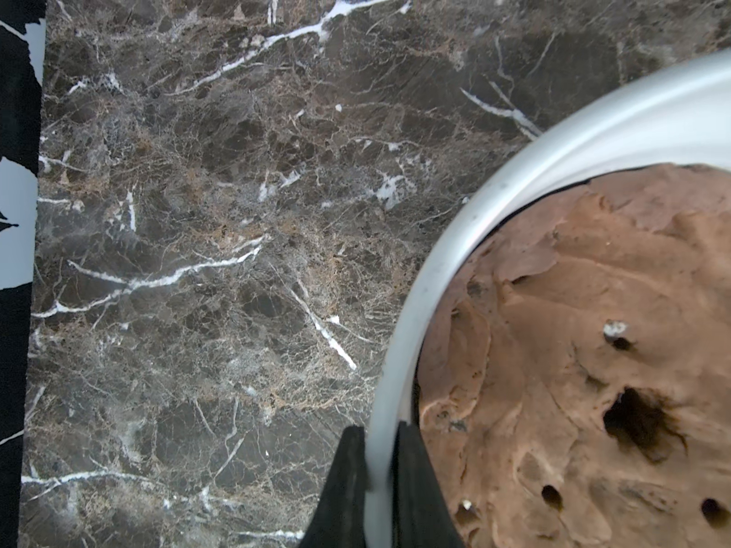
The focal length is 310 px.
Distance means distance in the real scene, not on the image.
The direct distance between the spot at pixel (x=702, y=359) and the spot at pixel (x=257, y=216) works out to 28.9cm.
In this image, the depth of the spot at pixel (x=682, y=373) is roughly 9.4cm.
Taking the spot at pixel (x=718, y=252) as the reference, the spot at pixel (x=181, y=377) is farther away by 20.3cm.
Depth comparison of the spot at pixel (x=702, y=359) and the spot at pixel (x=227, y=376): the farther is the spot at pixel (x=227, y=376).
